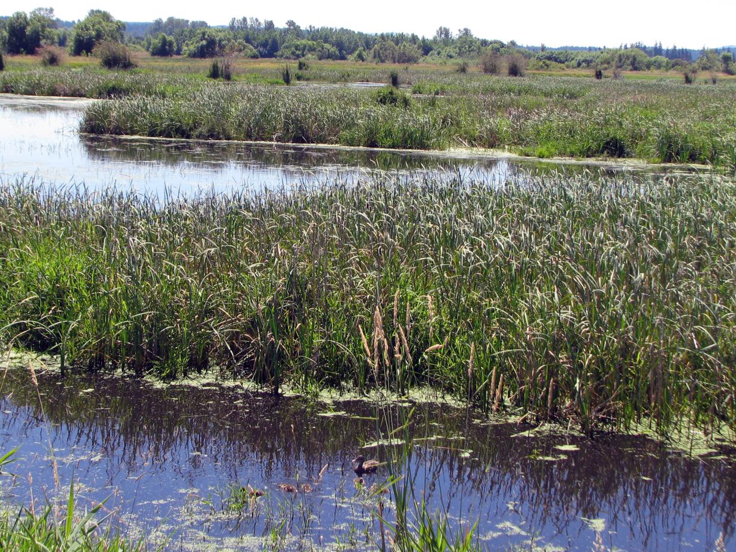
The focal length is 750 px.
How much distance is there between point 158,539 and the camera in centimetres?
379

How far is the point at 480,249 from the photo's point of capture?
23.2ft

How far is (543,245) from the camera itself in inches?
279

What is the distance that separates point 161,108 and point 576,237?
17.5m

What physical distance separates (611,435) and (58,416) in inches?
155

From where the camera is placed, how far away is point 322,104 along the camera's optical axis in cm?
2313

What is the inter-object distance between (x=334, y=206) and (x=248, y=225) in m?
1.01

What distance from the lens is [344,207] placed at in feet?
28.5

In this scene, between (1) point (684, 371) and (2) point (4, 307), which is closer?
(1) point (684, 371)

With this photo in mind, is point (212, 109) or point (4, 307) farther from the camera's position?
point (212, 109)

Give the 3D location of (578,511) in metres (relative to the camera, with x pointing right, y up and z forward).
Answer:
(1.23, -1.37, 4.41)

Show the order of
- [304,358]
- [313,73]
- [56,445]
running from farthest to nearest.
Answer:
[313,73] → [304,358] → [56,445]

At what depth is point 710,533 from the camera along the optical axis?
425 cm

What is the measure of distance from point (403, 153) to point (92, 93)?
744 inches

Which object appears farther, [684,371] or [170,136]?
[170,136]

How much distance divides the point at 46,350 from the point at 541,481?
415 cm

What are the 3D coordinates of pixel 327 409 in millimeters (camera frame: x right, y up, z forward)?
(-305, -1002, 5589)

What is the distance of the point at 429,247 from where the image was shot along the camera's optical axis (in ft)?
24.1

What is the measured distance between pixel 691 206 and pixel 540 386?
4.85 meters

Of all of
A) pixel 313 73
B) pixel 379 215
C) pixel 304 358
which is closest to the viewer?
pixel 304 358

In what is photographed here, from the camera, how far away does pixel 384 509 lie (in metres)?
4.22

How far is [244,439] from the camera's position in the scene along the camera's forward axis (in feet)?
16.6

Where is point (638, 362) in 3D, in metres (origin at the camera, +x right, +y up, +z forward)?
(2.01, -0.64, 5.62)
